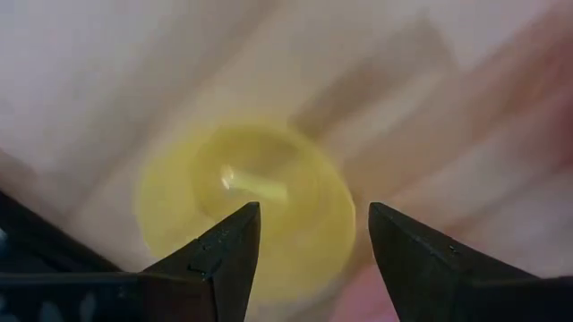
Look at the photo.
TCP lateral offset to the yellow bowl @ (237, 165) ... left: 44mm
axial distance tip to the yellow bowl ... 81mm
